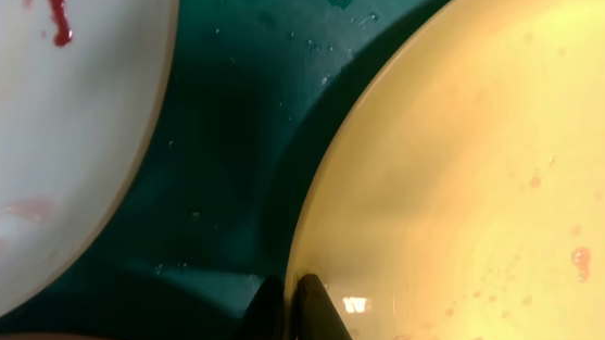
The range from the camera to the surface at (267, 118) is 0.091m.
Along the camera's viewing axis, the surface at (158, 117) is 0.087m out.
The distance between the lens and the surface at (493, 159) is 0.101m.
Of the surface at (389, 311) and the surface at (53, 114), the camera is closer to the surface at (53, 114).
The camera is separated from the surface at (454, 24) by 0.090m.
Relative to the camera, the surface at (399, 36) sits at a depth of 0.090m.
